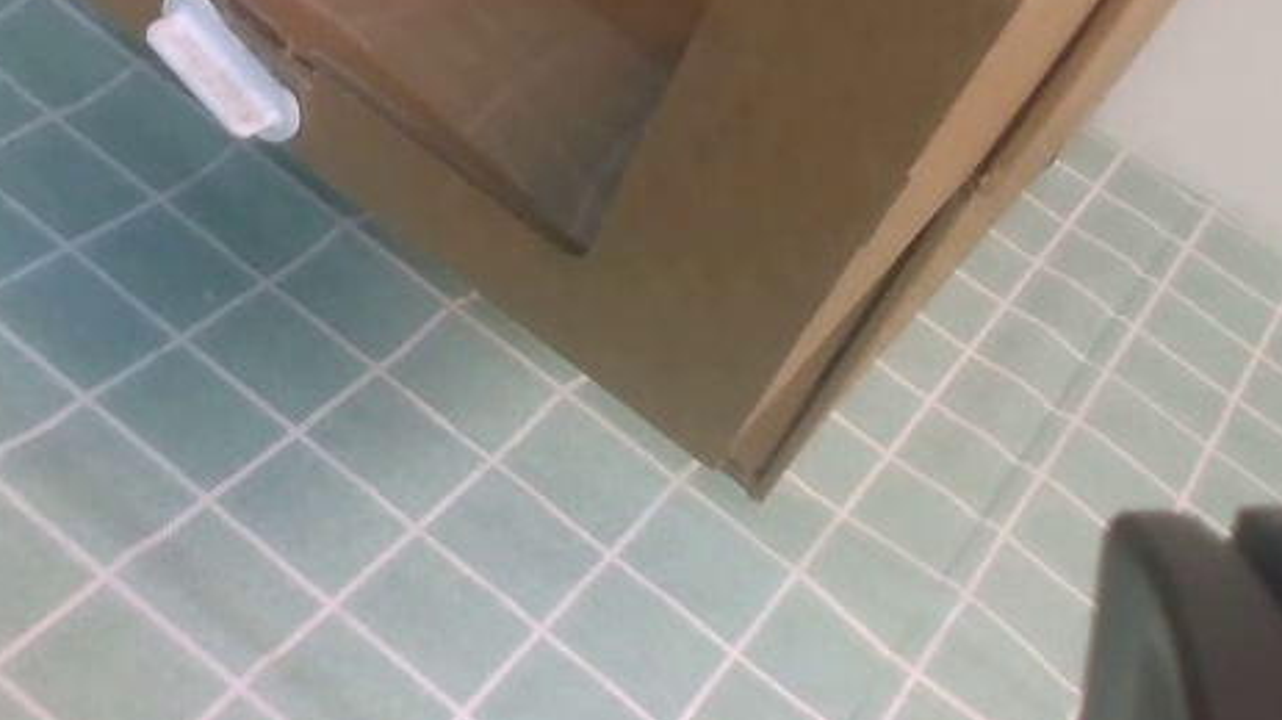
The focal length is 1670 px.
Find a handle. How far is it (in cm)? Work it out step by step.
Position in the image: (222, 70)
Edges: (164, 5), (284, 139)
Span in pixels = sqrt((284 - 164)^2 + (139 - 5)^2) = 180 px
True span: about 3.8 cm
Depth = focal length * true span / span in pixels = 1670 * 3.8 / 180 = 35.3 cm
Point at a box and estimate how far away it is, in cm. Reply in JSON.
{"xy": [820, 18], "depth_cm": 28.0}
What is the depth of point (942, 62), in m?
0.27
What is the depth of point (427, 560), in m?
0.49
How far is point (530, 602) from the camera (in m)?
0.49
